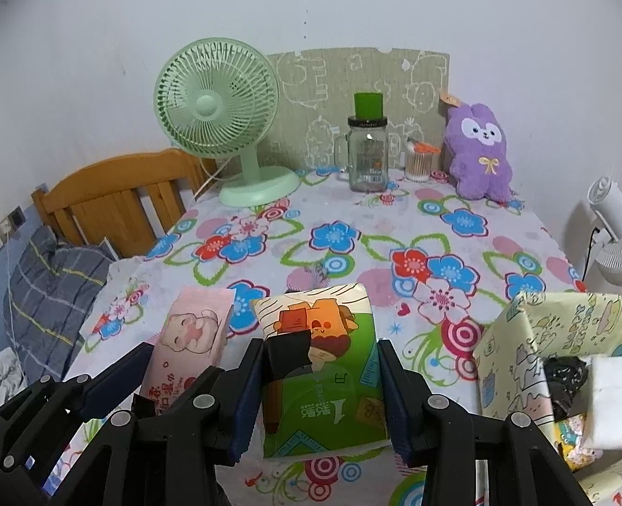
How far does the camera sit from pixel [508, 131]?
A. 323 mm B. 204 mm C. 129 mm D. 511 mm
D. 511 mm
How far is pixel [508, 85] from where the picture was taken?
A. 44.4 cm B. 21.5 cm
A. 44.4 cm
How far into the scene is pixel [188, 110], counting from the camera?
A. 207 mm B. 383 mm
B. 383 mm
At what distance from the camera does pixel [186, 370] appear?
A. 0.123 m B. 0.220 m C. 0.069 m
A. 0.123 m
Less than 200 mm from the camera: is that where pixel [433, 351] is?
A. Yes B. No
B. No
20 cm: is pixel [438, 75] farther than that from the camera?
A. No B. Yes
B. Yes
